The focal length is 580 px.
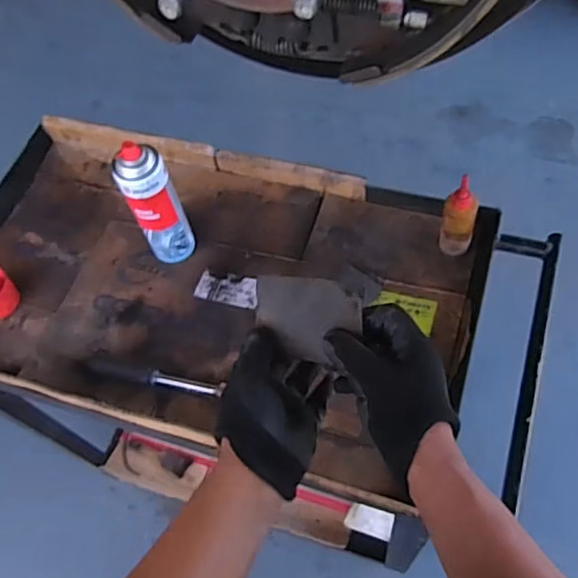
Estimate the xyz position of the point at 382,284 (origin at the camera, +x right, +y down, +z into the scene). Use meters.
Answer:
(0.135, -0.004, 0.837)

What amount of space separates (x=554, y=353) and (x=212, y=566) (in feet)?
4.358

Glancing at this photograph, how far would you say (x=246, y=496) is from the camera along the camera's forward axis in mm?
417

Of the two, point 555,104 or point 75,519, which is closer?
point 75,519

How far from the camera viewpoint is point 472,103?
2.009 metres

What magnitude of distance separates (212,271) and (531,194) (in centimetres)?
125.0

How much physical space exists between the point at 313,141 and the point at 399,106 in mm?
324

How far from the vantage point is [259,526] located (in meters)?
0.419

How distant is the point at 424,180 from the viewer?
73.38 inches

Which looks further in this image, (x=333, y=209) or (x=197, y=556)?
(x=333, y=209)

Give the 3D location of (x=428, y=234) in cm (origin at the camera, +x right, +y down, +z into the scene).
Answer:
(21.0, -8.0, 88.0)

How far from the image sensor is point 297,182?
3.014 feet

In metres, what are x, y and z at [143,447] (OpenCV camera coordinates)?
(-0.364, 0.402, 1.457)

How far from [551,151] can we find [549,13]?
654 millimetres

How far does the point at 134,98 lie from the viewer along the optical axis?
229.7cm

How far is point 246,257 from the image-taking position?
89.0 cm

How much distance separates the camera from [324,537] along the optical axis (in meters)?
1.327

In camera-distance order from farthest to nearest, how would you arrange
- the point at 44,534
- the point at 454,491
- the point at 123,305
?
the point at 44,534 → the point at 123,305 → the point at 454,491

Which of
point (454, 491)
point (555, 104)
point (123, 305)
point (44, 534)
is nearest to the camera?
point (454, 491)

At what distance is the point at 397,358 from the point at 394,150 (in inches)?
63.06

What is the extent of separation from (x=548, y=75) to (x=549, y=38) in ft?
0.690

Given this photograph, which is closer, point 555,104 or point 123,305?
point 123,305

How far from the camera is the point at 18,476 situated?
1.804m
